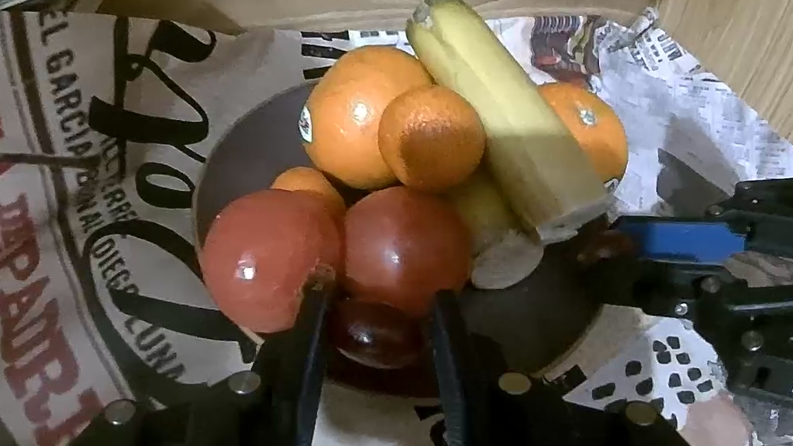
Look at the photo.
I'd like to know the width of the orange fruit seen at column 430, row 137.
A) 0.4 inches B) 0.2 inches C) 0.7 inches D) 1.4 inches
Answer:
D
